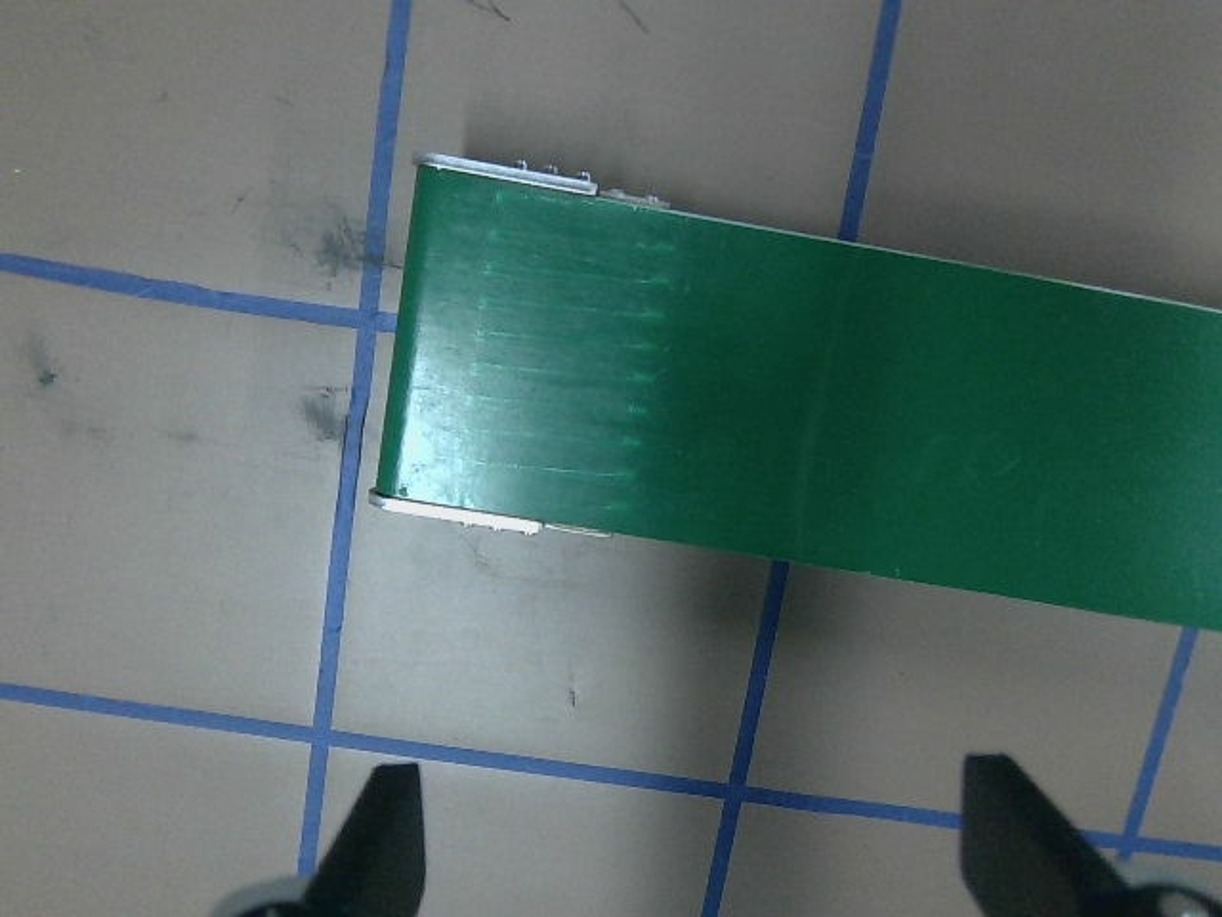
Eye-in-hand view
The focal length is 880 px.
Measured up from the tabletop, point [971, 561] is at 2.7 inches.
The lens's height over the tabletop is 18.6 inches.
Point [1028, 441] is 2.6 inches above the tabletop.
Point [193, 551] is 0.0 inches above the tabletop.
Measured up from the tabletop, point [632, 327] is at 2.6 inches.
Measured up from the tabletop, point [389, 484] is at 2.7 inches.
